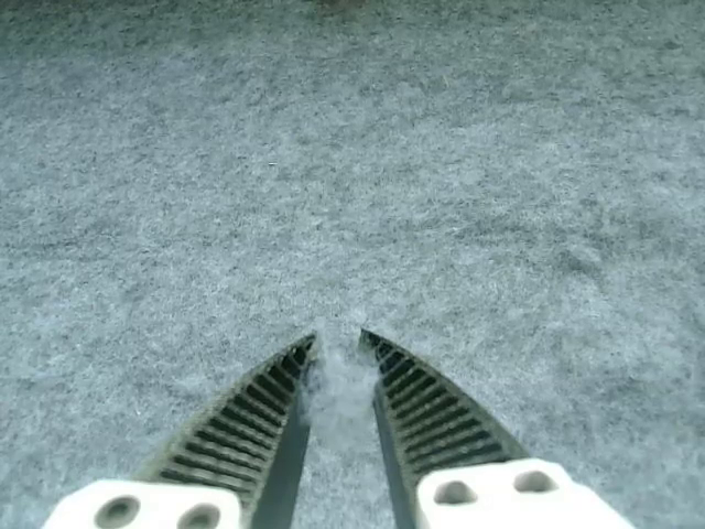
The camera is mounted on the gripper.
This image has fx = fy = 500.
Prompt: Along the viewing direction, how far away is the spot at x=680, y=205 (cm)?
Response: 20.2

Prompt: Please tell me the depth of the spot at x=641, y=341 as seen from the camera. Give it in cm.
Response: 17.6

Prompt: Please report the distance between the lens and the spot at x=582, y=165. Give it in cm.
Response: 21.6

